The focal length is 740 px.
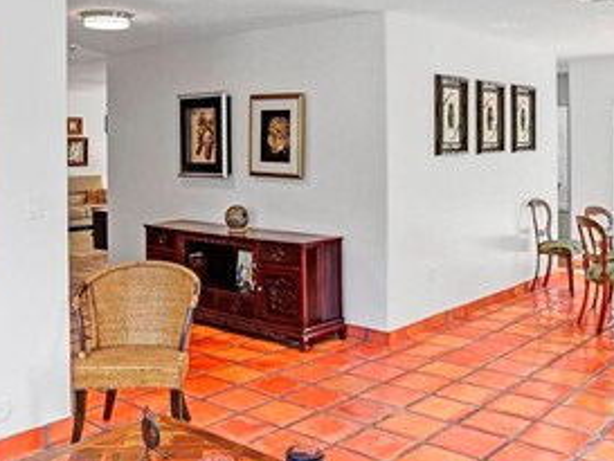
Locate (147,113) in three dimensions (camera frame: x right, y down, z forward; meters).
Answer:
(-1.50, -1.10, 6.76)

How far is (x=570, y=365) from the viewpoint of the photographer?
4907 millimetres

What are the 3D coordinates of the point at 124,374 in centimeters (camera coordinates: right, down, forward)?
(-86, 66, 347)

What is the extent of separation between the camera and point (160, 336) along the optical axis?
3970 millimetres

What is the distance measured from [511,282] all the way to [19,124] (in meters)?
4.92

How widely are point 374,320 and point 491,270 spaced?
1.72 m

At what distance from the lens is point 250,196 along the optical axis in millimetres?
5993

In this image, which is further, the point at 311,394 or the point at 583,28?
the point at 583,28

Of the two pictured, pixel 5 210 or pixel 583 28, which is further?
pixel 583 28

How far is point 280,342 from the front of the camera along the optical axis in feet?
17.5

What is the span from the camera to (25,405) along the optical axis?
3500 mm

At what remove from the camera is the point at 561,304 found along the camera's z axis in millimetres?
6661

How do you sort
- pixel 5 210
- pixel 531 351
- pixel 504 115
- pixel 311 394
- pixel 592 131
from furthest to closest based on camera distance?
pixel 592 131, pixel 504 115, pixel 531 351, pixel 311 394, pixel 5 210

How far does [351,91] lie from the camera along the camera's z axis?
526 centimetres

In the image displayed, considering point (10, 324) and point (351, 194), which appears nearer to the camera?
point (10, 324)

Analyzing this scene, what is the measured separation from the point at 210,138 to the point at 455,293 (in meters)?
2.37

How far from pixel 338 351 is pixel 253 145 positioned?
1.79 meters

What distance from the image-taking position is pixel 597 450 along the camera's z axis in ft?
11.8

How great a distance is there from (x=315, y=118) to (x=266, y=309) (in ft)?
4.79

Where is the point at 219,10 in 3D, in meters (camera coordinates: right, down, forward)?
(-0.60, -1.49, 4.84)

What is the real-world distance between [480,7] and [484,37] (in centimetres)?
136

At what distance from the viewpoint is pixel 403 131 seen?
17.3 feet

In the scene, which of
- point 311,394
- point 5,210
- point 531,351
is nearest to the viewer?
point 5,210
